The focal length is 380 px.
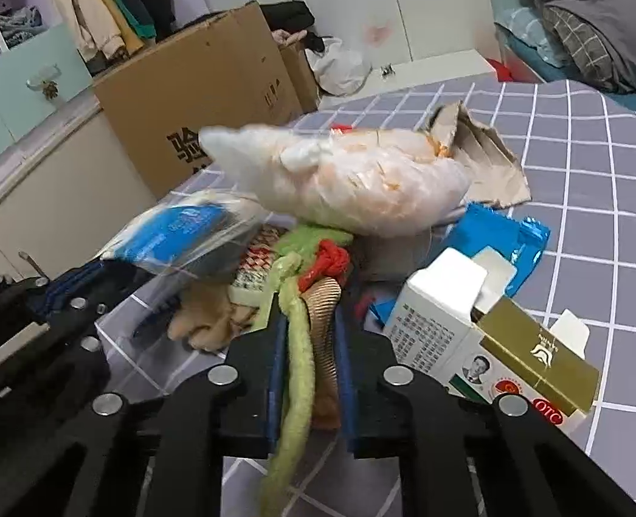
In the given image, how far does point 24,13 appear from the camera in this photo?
27.54 inches

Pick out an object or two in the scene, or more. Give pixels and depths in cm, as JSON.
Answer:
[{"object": "brown cardboard box", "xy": [199, 109], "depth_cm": 84.4}, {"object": "blue foil packet", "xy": [503, 236], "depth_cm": 18.0}]

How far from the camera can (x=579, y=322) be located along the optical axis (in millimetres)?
131

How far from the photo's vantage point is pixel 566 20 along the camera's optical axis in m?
0.687

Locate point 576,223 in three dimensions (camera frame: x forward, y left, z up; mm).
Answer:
(174, -145, 15)

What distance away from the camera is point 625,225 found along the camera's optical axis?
0.157m

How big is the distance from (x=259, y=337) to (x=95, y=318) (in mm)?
89

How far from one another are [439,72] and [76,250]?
4.145 feet

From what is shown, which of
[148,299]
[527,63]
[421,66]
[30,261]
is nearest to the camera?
[148,299]

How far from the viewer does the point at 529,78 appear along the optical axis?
3.243ft

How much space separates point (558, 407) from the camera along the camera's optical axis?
0.291ft

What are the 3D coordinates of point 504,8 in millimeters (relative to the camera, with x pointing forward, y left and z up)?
(1059, -728, 917)

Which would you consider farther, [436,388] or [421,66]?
[421,66]

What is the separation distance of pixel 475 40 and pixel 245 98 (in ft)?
3.335

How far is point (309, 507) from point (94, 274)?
14.0 centimetres

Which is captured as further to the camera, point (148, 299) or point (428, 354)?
point (148, 299)

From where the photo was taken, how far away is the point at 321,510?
4.91 inches

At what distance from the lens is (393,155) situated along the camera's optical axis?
5.50 inches
